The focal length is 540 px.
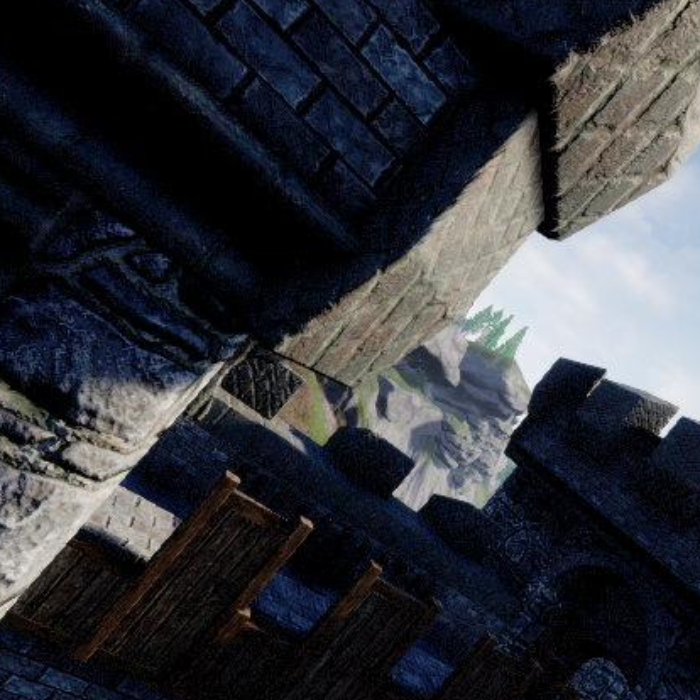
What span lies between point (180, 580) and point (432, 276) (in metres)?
4.75

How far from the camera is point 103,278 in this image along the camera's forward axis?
2.37m

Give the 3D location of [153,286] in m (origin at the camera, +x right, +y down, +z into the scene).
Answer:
(-0.82, -0.27, 2.42)

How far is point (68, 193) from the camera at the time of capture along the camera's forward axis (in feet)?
6.31

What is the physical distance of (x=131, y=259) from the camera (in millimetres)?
2376

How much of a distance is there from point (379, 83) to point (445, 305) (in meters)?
1.00

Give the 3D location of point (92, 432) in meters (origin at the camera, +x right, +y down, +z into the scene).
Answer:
(-1.12, 0.36, 2.57)

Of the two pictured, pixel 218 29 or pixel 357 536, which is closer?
pixel 218 29

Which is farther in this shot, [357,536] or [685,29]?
[357,536]

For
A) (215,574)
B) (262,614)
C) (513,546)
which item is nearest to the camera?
(215,574)

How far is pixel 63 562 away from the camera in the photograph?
535cm

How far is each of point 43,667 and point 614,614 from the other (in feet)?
35.2

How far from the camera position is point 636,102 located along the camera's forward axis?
1.96 metres

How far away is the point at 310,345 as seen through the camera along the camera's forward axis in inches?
84.8

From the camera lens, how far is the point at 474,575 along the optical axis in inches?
450

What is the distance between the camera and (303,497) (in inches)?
397

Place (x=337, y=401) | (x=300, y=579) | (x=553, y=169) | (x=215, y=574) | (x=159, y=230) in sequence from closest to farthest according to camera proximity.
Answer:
(x=159, y=230) → (x=553, y=169) → (x=215, y=574) → (x=300, y=579) → (x=337, y=401)

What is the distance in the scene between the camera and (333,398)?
2376 inches

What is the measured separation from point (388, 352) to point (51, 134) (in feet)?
5.06

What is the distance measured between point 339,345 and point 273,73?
1038 mm

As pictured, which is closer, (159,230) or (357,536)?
(159,230)

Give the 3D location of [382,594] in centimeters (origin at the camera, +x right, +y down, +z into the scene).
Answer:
(41, 276, 623)

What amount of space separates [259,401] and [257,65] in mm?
8547
